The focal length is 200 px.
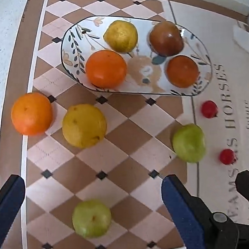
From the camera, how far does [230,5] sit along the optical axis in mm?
446

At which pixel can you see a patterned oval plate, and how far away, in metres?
(73,45), 0.318 metres

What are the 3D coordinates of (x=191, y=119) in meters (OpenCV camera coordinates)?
(0.123, -0.010, 0.347)

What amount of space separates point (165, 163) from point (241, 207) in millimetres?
207

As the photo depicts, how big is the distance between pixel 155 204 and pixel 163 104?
0.170 metres

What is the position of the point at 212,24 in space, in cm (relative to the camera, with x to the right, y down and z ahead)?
(23.2, -24.8, 42.4)

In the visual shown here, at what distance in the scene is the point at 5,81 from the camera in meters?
0.297

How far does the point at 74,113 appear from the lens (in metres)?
0.253

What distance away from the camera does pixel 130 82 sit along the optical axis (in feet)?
1.078

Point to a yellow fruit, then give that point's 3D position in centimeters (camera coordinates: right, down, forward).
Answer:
(84, 125), at (-5.1, 0.2, 25.0)

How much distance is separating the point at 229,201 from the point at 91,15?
463mm

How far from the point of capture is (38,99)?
258 millimetres

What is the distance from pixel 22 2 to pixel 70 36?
0.180 m

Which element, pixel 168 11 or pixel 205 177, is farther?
pixel 168 11

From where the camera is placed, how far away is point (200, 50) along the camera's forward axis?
0.361 metres

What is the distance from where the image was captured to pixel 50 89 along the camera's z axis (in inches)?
12.17

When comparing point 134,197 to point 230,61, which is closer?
point 134,197

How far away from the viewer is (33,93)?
0.854 feet

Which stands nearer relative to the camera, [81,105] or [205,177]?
[81,105]
